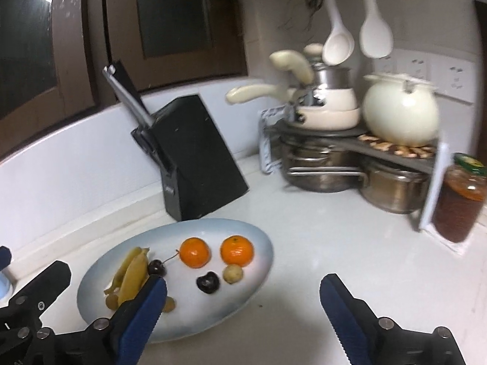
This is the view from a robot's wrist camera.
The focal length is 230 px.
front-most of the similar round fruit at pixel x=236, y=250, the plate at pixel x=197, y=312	The plate.
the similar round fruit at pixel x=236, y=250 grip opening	4.8 cm.
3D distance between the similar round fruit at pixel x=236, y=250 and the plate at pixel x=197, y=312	9.8 cm.
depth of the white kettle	28.5 cm.
